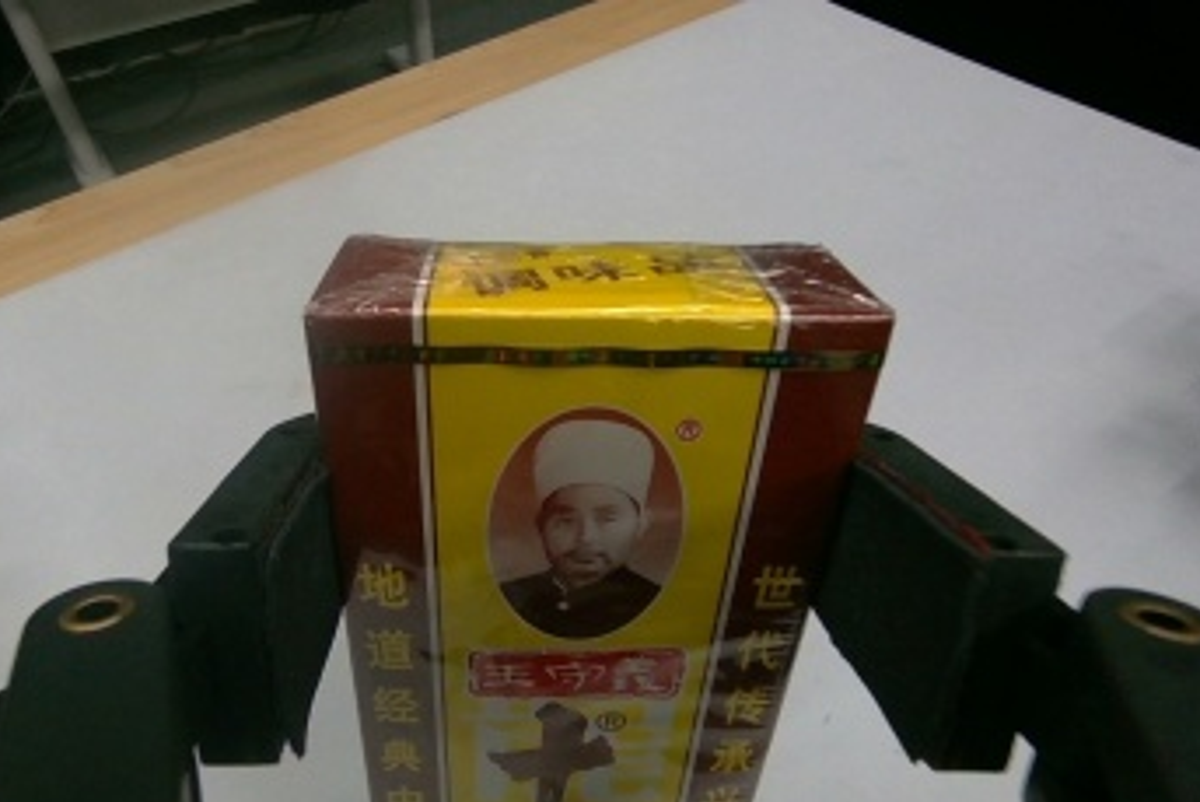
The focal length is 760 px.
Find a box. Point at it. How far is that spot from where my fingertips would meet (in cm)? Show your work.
Where the fingertips would meet: at (565, 471), depth ≈ 11.4 cm
Box: at (589, 401), depth ≈ 7.9 cm
Ahead = object depth - fingertip depth = 7.9 - 11.4 = -3.5 cm
Right of the fingertips ≈ 0.0 cm
Down from the fingertips ≈ -1.0 cm
Distance = √(ahead² + right² + down²) = √((-3.5)² + 0.0² + (-1.0)²) = 3.6 cm
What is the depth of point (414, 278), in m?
0.083
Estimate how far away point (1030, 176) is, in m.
0.350
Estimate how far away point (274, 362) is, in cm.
28.7
